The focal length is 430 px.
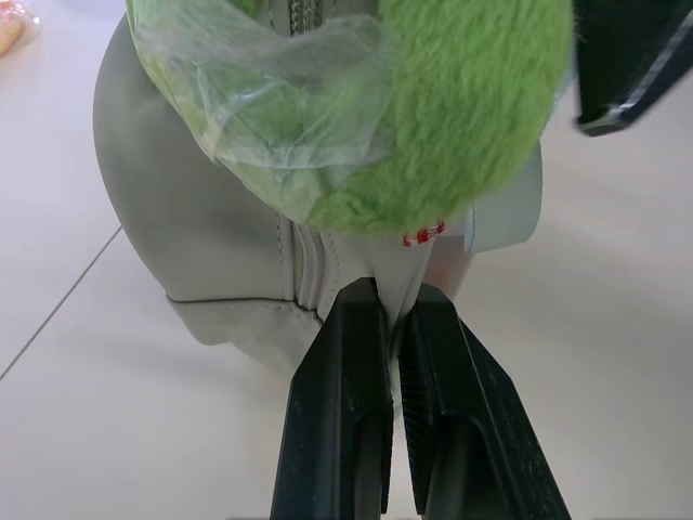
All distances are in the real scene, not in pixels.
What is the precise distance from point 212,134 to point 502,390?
2.27 inches

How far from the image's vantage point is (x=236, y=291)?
5.27 inches

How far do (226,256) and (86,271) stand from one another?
0.583 feet

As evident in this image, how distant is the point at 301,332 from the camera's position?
0.468 feet

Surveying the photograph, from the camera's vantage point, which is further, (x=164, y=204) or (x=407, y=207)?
(x=164, y=204)

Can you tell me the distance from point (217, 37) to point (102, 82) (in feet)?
0.191

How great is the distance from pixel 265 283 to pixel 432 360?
0.073 meters

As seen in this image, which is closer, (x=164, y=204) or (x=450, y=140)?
(x=450, y=140)

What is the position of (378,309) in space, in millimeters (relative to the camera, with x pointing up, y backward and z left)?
(-8, -74, -5)

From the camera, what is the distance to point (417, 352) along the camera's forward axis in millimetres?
69

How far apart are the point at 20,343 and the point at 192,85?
0.242 metres

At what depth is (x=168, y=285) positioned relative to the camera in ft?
0.443

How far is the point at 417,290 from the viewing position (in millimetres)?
76

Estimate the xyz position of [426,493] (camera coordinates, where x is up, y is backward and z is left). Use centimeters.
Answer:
(-3.7, -6.7, -1.2)

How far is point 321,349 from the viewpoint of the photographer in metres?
0.069

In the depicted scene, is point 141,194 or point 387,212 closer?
point 387,212

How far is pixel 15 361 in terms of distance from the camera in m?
0.228

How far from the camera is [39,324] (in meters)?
0.237

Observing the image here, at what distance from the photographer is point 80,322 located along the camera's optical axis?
236 millimetres

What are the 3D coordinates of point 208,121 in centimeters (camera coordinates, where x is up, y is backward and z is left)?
(2.1, -6.3, 2.1)

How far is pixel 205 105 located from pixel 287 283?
0.069 meters
